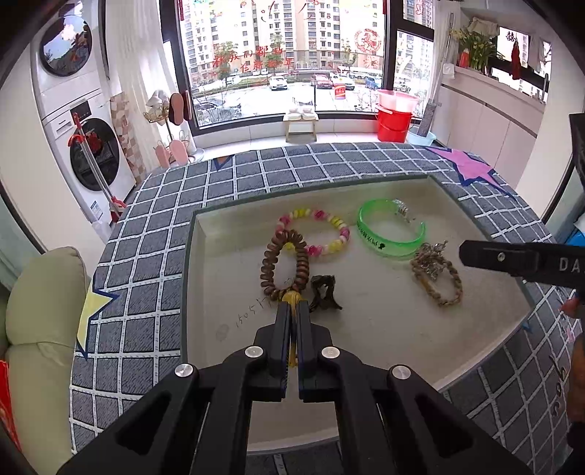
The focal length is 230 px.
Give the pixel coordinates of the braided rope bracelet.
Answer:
(438, 277)

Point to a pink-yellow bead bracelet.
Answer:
(316,234)

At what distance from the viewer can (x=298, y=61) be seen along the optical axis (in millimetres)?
1350

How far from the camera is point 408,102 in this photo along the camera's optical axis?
134.4 cm

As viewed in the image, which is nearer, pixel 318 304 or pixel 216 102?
pixel 318 304

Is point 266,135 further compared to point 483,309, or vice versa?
point 266,135

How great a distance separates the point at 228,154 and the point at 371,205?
65.18 inches

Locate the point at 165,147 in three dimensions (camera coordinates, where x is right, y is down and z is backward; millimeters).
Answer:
(-977, -774, -1366)

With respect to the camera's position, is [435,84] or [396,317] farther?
[435,84]

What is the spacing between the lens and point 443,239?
0.213 m

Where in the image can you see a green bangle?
(391,234)

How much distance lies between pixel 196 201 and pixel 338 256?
20.2 cm

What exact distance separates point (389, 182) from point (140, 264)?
11.78 inches

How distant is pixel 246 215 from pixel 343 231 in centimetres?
9.8

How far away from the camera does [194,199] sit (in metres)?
0.281

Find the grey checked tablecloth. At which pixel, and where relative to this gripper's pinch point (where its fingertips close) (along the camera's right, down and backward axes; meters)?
(146,293), offset (-0.147, 0.008, -0.055)

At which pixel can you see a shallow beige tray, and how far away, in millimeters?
(384, 329), 155 millimeters

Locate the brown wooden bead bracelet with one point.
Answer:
[285, 261]

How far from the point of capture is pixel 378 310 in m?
0.165

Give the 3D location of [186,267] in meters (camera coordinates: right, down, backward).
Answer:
(-0.087, 0.014, -0.166)

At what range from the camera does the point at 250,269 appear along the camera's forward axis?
0.648ft

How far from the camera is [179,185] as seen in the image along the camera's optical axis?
1.012ft

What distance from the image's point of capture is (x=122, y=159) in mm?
1190
